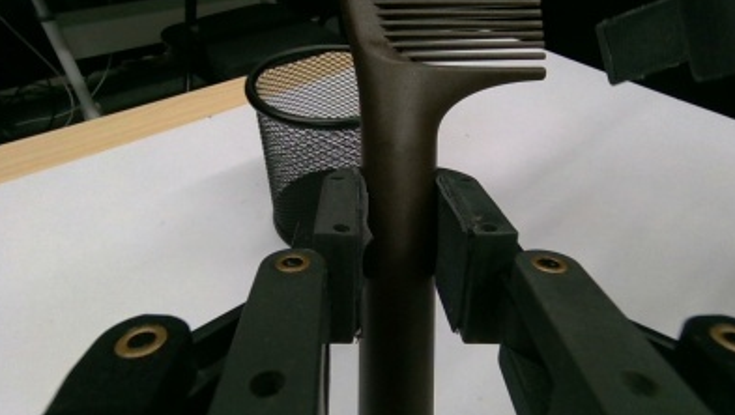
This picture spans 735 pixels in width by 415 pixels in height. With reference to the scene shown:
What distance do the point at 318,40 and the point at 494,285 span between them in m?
1.106

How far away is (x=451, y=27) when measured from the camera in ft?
0.296

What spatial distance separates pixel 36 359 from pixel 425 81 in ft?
0.757

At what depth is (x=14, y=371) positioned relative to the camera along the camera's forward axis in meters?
0.194

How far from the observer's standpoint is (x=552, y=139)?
35.5 centimetres

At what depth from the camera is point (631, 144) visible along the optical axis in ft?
1.153

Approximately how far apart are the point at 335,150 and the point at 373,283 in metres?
0.113

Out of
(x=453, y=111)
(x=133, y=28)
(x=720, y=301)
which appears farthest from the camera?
(x=133, y=28)

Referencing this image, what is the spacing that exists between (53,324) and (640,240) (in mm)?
354

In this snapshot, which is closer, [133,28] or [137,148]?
[137,148]

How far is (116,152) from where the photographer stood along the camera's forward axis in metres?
0.326

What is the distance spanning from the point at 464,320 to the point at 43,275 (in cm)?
26.1

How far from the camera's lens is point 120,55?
1778 mm

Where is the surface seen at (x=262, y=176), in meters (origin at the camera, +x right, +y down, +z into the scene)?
(-0.079, -0.024, 0.308)

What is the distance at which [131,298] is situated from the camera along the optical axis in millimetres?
226

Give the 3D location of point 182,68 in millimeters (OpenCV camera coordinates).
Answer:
(-478, -360, 1044)

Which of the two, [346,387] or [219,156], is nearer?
[346,387]

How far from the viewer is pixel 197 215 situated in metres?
0.275

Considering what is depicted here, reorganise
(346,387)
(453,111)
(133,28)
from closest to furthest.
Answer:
(346,387) → (453,111) → (133,28)

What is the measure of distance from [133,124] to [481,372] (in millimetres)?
379

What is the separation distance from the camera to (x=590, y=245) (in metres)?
0.264

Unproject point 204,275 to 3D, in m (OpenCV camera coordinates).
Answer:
(-0.095, 0.040, 0.239)

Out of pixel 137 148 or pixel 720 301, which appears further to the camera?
pixel 137 148
